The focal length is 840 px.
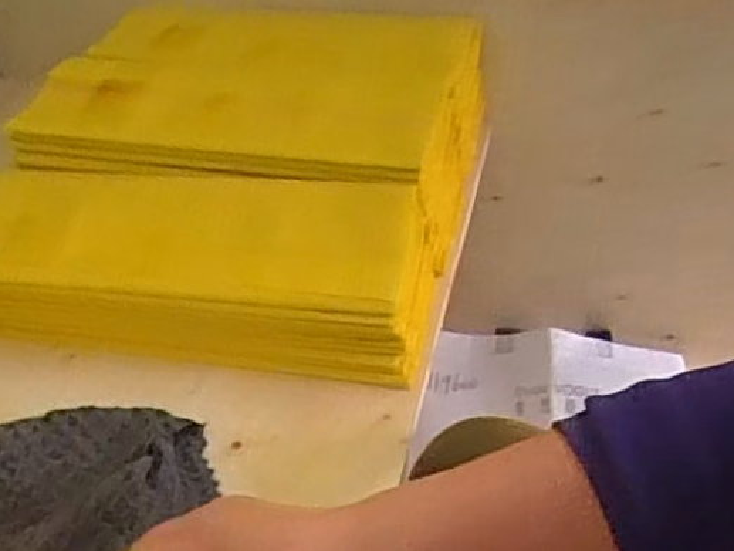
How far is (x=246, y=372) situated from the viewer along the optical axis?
0.635 metres

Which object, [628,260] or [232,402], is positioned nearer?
[232,402]

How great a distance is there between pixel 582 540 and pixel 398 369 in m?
0.260

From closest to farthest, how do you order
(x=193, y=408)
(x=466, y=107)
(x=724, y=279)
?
1. (x=193, y=408)
2. (x=466, y=107)
3. (x=724, y=279)

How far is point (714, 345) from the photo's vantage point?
104.7cm

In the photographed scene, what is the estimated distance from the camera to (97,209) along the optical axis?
669 mm

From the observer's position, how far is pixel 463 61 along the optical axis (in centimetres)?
86.1

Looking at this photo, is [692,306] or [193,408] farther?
[692,306]

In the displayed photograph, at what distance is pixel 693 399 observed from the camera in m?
0.374

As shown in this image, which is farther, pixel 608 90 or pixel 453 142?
pixel 608 90

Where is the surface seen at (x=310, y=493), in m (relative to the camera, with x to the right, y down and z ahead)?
(-0.038, 0.145, 0.561)

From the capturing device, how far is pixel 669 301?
1.030 m

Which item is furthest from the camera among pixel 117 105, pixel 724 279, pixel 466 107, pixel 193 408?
pixel 724 279

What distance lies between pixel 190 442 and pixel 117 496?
0.067 m

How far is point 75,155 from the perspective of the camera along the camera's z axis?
70.2 centimetres

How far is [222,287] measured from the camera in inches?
24.15

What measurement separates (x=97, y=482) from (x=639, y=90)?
66.2cm

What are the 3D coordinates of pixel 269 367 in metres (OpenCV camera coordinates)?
(-0.074, 0.069, 0.634)

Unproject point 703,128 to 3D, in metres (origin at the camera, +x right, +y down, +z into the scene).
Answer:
(0.354, -0.155, 0.895)

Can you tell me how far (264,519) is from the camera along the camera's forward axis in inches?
15.99

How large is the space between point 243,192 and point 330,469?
0.753 ft

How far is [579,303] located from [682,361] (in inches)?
5.88

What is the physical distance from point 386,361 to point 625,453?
261mm
